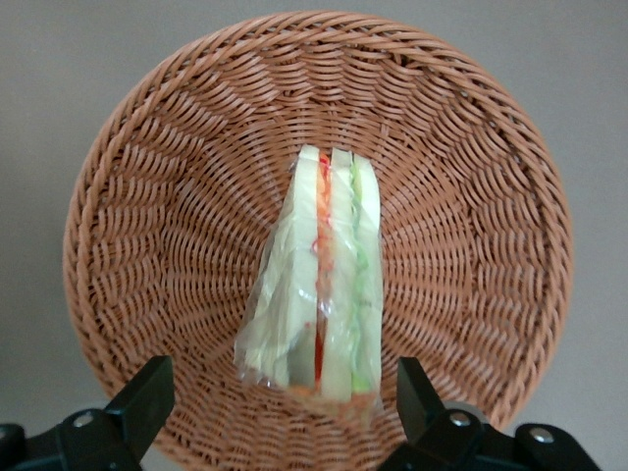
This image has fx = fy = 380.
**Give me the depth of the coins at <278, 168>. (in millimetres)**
not visible

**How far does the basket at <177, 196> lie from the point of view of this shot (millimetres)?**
258 millimeters

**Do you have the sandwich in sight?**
yes

